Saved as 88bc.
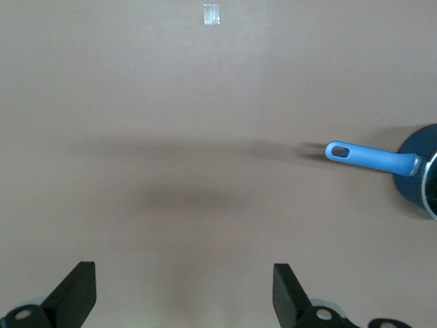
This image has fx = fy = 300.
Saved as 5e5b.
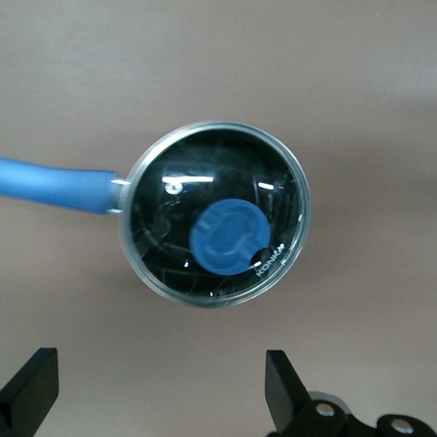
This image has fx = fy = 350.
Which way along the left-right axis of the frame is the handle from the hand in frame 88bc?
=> Right.
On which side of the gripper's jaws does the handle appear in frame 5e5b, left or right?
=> Left.
